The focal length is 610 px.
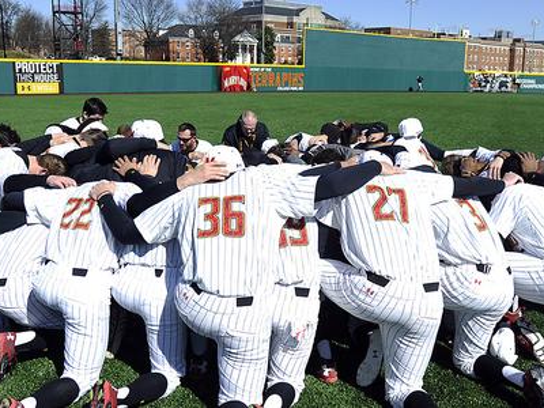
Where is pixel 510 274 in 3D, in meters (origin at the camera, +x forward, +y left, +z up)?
(3.59, -1.38, -0.41)

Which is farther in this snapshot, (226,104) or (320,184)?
(226,104)

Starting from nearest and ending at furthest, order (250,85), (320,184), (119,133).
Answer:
(320,184)
(119,133)
(250,85)

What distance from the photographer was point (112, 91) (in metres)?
33.3

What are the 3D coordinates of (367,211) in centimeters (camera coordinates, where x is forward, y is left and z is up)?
(311, -48, -4)

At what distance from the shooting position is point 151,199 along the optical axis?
3.21 metres

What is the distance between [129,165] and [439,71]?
48.6 meters

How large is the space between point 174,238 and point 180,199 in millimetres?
300

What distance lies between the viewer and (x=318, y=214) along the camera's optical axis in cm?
326

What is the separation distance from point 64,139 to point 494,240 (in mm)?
4483

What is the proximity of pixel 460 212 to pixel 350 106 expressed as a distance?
2500 centimetres

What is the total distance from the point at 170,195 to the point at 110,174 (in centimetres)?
145

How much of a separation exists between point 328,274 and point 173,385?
109 cm

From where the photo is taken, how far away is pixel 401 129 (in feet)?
23.0

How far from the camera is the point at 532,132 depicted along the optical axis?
18.5 metres

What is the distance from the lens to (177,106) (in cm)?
2504

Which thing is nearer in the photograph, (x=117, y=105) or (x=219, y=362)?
(x=219, y=362)

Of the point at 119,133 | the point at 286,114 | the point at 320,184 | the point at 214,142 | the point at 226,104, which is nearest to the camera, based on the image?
the point at 320,184

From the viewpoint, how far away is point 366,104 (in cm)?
2994

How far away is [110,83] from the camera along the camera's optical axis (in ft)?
109

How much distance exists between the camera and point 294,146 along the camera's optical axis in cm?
718

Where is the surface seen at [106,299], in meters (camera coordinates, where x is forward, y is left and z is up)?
(3.26, 0.90, -0.52)

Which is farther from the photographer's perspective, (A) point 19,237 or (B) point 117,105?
(B) point 117,105
